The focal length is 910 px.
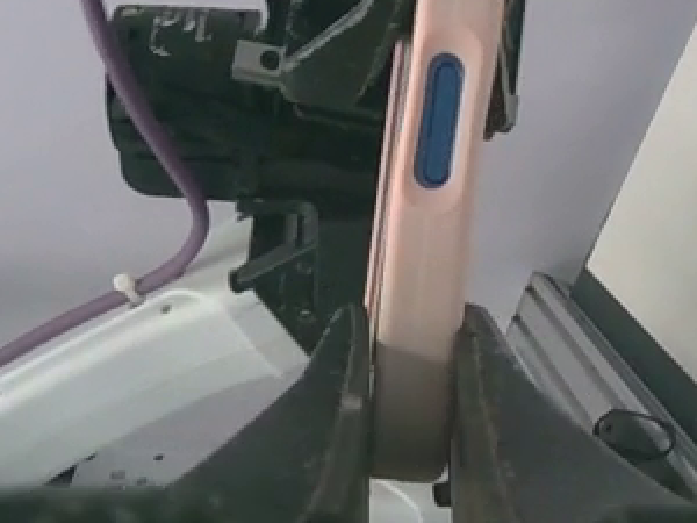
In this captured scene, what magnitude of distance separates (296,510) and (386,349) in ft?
0.171

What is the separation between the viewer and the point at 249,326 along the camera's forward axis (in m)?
0.373

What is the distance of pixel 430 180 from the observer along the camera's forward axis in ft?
0.398

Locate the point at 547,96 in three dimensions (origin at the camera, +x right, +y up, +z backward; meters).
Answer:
(0.166, 0.138, -0.742)

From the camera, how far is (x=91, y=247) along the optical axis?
29.32 inches

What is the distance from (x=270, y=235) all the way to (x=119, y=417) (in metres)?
0.113

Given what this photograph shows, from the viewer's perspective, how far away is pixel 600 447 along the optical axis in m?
0.088

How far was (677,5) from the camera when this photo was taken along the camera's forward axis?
0.721m

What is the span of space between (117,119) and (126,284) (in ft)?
0.304

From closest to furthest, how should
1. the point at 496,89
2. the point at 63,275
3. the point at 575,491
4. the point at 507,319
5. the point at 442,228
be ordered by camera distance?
the point at 575,491 < the point at 442,228 < the point at 496,89 < the point at 63,275 < the point at 507,319

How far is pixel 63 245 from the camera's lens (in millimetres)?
742

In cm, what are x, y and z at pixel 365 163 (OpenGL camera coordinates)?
(0.7, 3.7, -34.0)

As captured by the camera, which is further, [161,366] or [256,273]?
[161,366]

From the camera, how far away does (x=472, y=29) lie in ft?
0.393

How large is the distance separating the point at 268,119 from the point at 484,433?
25.0cm

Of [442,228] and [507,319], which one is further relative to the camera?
[507,319]

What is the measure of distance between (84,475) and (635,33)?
535mm

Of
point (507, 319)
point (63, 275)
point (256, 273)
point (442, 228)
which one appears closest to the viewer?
point (442, 228)

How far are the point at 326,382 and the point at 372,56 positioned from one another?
11.8cm

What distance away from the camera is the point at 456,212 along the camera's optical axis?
0.122 meters

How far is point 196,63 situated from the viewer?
0.314 metres

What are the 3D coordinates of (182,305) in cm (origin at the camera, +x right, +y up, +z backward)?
(-6.7, -1.8, -37.6)

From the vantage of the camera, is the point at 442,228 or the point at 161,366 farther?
the point at 161,366
